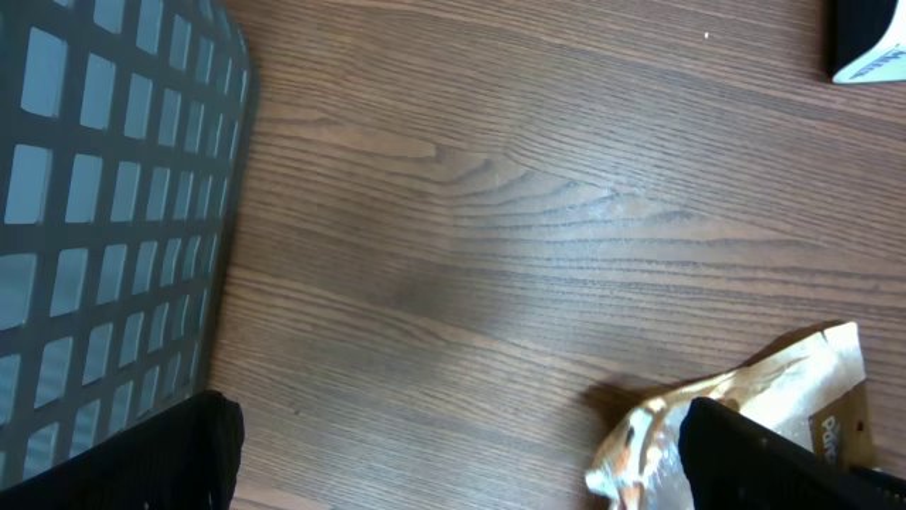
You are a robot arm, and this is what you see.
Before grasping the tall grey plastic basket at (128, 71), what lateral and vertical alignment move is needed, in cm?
13.5 to the left; 5.8 up
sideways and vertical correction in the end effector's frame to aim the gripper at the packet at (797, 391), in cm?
24.7 to the right; 15.9 down
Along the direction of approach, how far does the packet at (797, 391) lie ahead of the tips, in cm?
18.1
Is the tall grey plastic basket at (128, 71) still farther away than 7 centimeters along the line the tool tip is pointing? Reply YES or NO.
YES
